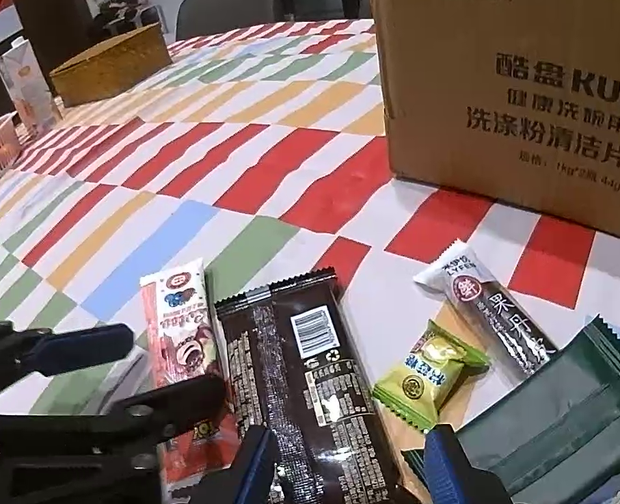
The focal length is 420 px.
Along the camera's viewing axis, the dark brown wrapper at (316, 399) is 153 mm out.
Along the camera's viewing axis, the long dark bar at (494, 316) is 162 mm out.
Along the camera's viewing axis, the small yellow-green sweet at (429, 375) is 151 mm out.
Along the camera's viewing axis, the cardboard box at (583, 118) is 169 mm out.
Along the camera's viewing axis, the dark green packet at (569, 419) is 111 mm out.
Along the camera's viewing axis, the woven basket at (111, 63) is 647 mm out.
